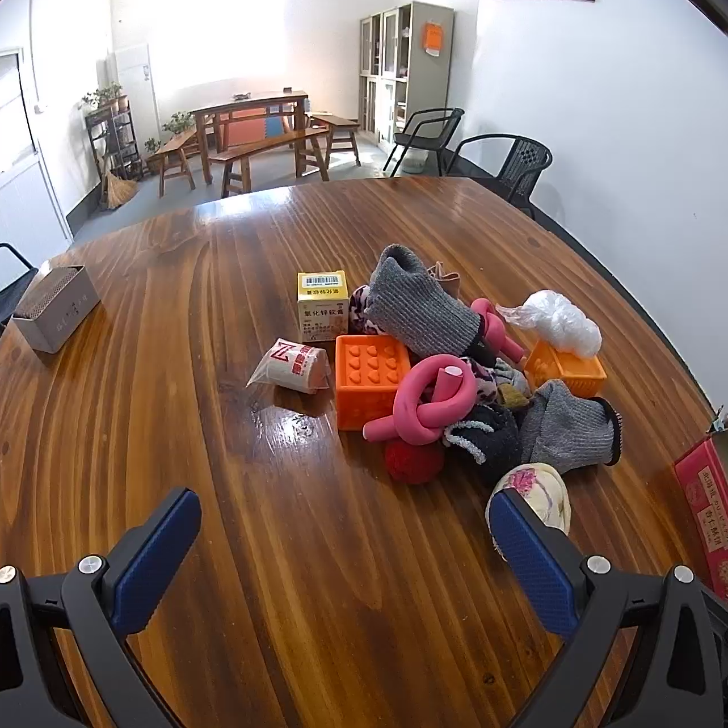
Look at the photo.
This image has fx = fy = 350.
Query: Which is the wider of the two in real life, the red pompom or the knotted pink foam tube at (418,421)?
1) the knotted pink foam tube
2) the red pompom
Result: 1) the knotted pink foam tube
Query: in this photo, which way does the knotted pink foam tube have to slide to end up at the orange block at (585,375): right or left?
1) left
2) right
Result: 2) right
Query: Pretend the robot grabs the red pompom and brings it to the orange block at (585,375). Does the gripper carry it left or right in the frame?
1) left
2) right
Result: 2) right
